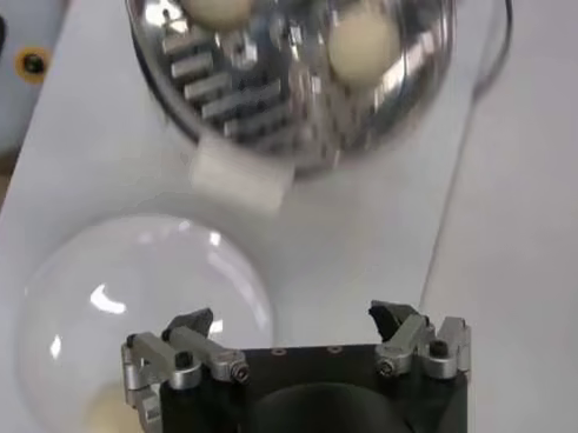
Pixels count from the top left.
- i need the depth for point <414, 165>
Measure in centimeters. Answer in a sentence.
- The depth is 62.9 centimeters.
- I'd like to know which is nearer the camera: point <427, 204> or point <132, 122>. Answer in a sentence.
- Point <132, 122> is in front.
- Let me know the depth of point <306, 144>. Measure in centimeters. Answer in a sentence.
- It's 40.6 centimeters away.
- Please report the distance between the lens and point <53, 372>. Measure in centimeters. Answer in a sentence.
- The camera is 45.6 centimeters from point <53, 372>.
- distance camera point <41, 325>
Measure in centimeters. Answer in a sentence.
- It's roughly 45.0 centimeters from the lens.
